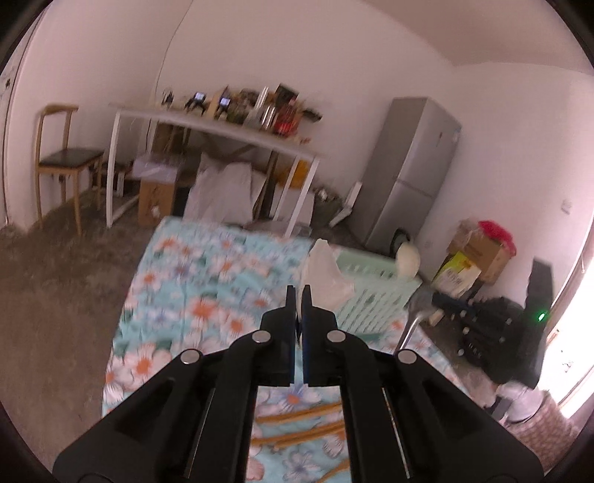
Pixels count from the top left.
**Question:** Is it more than 0.03 m from the camera to pixel <314, 349>?
**Answer:** yep

**Question:** Does the gap between the lens and pixel <322, 190> exceed 5 m?
**Answer:** nope

**Question:** Is pixel <209, 190> or pixel <301, 376> the nearer one?
**Answer:** pixel <301, 376>

**Question:** Check whether the distance from the camera to pixel <463, 268> is below 3 m.
**Answer:** yep

**Question:** Could you estimate how far pixel <421, 92> is from the camera, in m? A rough figure will do.
**Answer:** 2.1 m

**Question:** Please report the distance between the lens and pixel <315, 48>. Give it in m. A rough figure will do.
**Answer:** 1.8 m

